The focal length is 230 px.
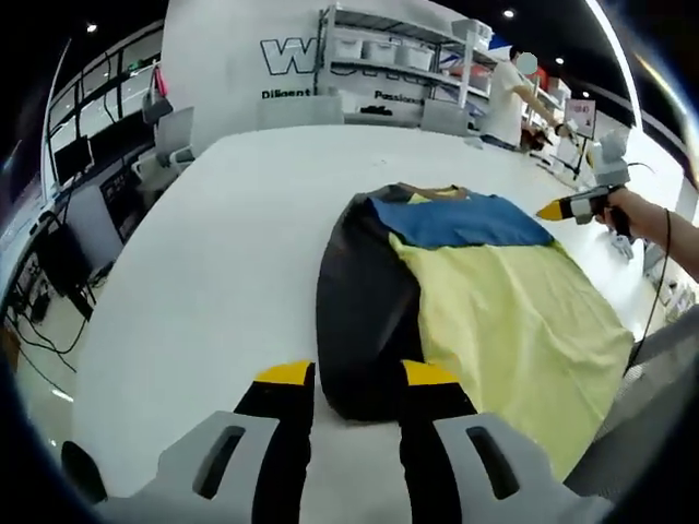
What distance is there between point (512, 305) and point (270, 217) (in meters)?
0.298

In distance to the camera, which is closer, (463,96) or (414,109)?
(463,96)

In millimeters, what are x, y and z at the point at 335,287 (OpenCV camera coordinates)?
(-14, 19, 167)

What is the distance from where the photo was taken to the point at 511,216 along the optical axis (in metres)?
0.332

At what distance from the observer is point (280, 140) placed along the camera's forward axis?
2.114 feet

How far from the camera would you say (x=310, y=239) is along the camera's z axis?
252mm

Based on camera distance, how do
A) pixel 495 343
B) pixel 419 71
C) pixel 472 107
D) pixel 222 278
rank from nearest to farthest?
pixel 495 343 < pixel 222 278 < pixel 419 71 < pixel 472 107

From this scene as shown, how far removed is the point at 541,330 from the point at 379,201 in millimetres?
238

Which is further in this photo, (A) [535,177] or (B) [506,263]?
(A) [535,177]

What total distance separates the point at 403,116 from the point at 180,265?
9.964 feet

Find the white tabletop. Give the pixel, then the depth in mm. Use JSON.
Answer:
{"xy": [217, 251], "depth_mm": 227}

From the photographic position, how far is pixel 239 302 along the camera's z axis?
0.587 ft

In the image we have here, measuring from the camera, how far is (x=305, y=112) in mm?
967

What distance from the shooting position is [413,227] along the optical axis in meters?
0.262

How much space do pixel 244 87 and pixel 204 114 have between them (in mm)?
487

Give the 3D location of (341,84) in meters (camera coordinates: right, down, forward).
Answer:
(-0.151, -1.961, 2.019)

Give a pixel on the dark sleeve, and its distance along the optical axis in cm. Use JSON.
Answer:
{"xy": [360, 318], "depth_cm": 14.7}

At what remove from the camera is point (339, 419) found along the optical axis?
117 millimetres

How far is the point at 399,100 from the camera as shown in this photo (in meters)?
2.332

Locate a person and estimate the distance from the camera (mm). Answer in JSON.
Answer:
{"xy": [505, 98], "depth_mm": 1001}
